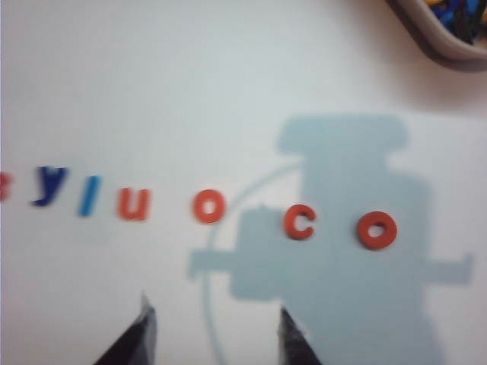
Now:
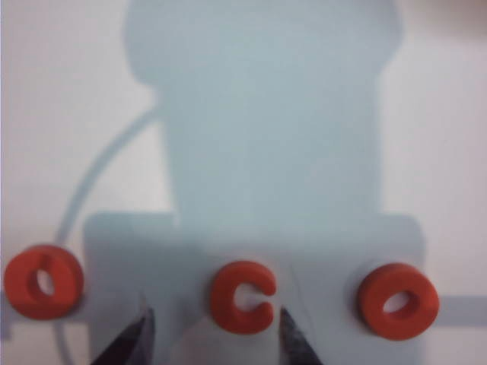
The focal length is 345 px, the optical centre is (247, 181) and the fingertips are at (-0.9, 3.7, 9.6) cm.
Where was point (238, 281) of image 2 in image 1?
[297, 213]
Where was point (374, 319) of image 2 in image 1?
[363, 236]
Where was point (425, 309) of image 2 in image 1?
[389, 231]
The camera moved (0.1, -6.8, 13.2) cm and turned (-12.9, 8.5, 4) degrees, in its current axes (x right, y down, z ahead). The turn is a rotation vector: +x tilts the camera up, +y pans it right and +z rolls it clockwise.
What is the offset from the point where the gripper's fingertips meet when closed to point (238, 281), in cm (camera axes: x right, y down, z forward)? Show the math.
Same point in image 1: (297, 213)
Lens distortion: small
Corrected for the turn = (297, 213) rotated by (12.9, -8.5, -4) degrees = (245, 133)
Parallax in y = 133 - 281 = -148 px
Pixels from centre = 133 - 181 = -48 px
Depth = (focal length · move down - pixels from centre · move ahead) / parallax = (345 · (-6.8) - (-48) · 13.2) / (-148) = (-2346 - (-633.6)) / (-148) = -1712.4 / (-148) = 11.6 cm
Right of the camera = (x - centre x) · depth / focal length = (238 - 247) · 11.6 / 345 = -0.3 cm
Down from the camera = (y - centre y) · depth / focal length = (281 - 181) · 11.6 / 345 = 3.4 cm
Offset = (right, down, depth) - fingertips = (-0.3, 3.4, 11.6) - (-0.9, 3.7, 9.6) = (0.6, -0.3, 2.0) cm
Between the fingers? no
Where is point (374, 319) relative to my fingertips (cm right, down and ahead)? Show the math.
Same point in image 1: (363, 236)
Lens distortion: small
Corrected for the turn = (363, 236) rotated by (12.9, -8.5, -4) degrees = (308, 151)
Parallax in y = 151 - 319 = -168 px
Pixels from centre = 151 - 181 = -30 px
Depth = (focal length · move down - pixels from centre · move ahead) / parallax = (345 · (-6.8) - (-30) · 13.2) / (-168) = (-2346 - (-396)) / (-168) = -1950 / (-168) = 11.6 cm
Right of the camera = (x - centre x) · depth / focal length = (374 - 247) · 11.6 / 345 = 4.3 cm
Down from the camera = (y - centre y) · depth / focal length = (319 - 181) · 11.6 / 345 = 4.6 cm
Offset = (right, down, depth) - fingertips = (4.3, 4.6, 11.6) - (-0.9, 3.7, 9.6) = (5.2, 0.9, 2.0) cm
Between the fingers? no
